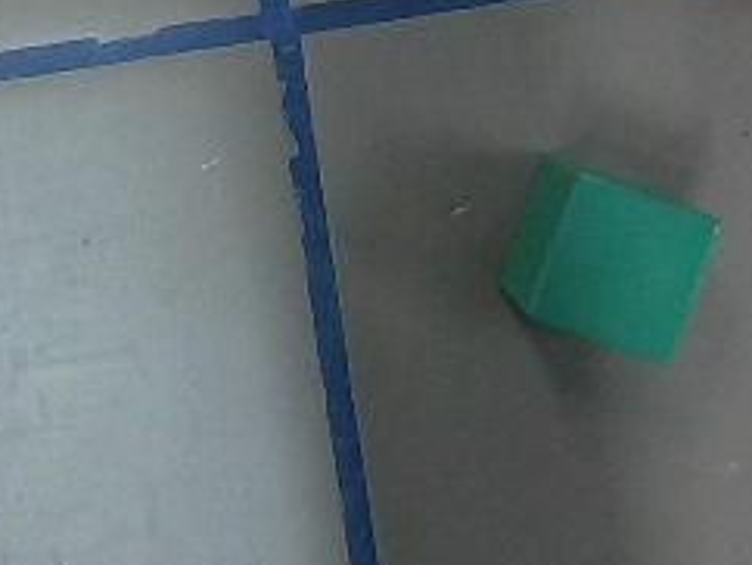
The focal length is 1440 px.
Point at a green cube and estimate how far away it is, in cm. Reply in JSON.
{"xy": [610, 259], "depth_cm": 44.6}
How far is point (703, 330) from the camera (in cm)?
50.2
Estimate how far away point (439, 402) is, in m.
0.502
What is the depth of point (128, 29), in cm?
49.1
